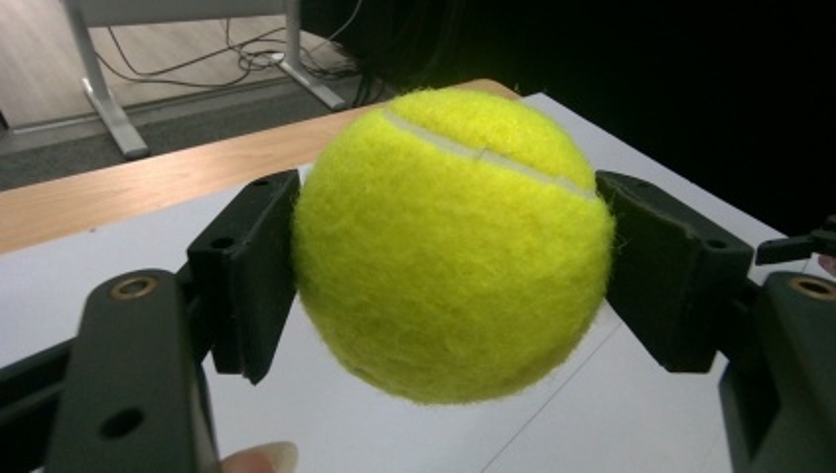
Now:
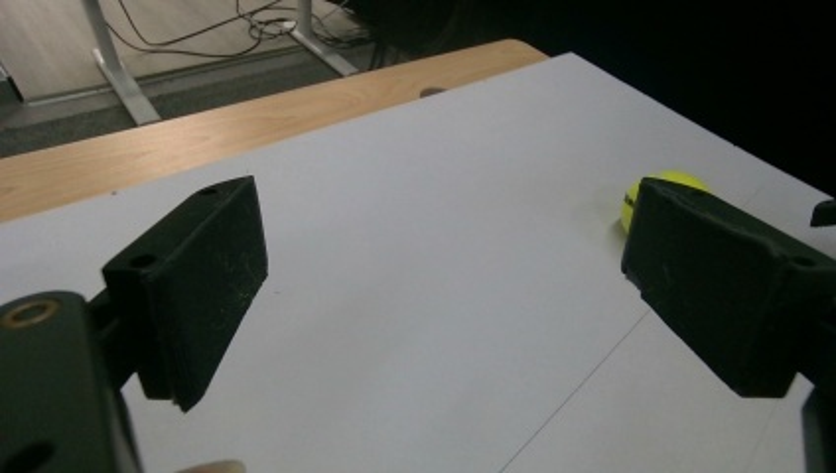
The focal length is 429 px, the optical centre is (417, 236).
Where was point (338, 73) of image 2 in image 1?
[324, 104]
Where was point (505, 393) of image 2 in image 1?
[462, 423]
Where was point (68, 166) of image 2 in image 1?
[48, 203]
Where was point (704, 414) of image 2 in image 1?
[652, 443]
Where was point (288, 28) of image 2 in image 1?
[277, 60]
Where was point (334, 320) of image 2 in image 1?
[300, 354]
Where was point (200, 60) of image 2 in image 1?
[188, 89]
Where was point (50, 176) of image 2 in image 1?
[30, 213]
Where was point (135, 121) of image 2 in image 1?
[121, 149]
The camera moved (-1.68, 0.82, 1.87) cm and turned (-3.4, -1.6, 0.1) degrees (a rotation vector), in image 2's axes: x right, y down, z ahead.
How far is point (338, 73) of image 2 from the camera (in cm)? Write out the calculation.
Same point in image 1: (324, 104)
Lens distortion: small
Without the rotation = (324, 104) rotated by (3.4, 1.6, -0.1) degrees = (334, 77)
Parallax in x = 334 - 338 = -4 px, too small to triangulate
Depth ≈ 185.2 cm
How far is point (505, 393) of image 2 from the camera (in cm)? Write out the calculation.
Same point in image 1: (462, 423)
Lens distortion: small
Without the rotation = (462, 423) rotated by (3.4, 1.6, -0.1) degrees = (473, 394)
Parallax in x = 473 - 505 = -32 px
Pixels from centre = 473 - 417 = 56 px
Depth = (focal length * move right - pixels from centre * move ahead) / parallax = (429 * (-1.68) - 56 * 1.87) / (-32) = (-720.72 - 104.72) / (-32) = -825.44 / (-32) = 25.8 cm
